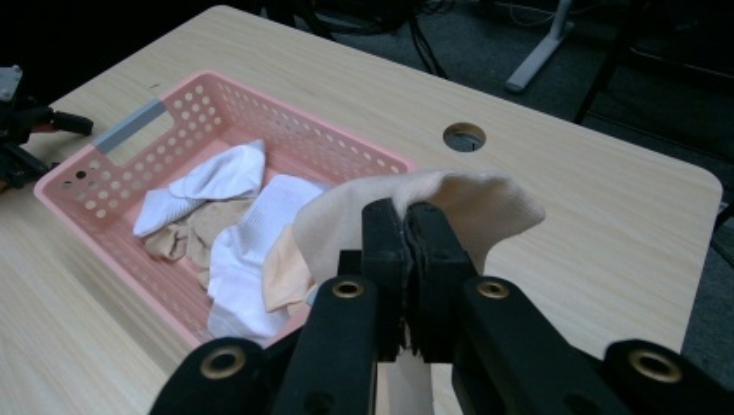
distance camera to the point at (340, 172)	0.392 m
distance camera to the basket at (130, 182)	0.407 m
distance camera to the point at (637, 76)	1.373 m
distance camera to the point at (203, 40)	0.617 m
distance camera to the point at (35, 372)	0.327 m
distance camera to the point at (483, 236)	0.158 m
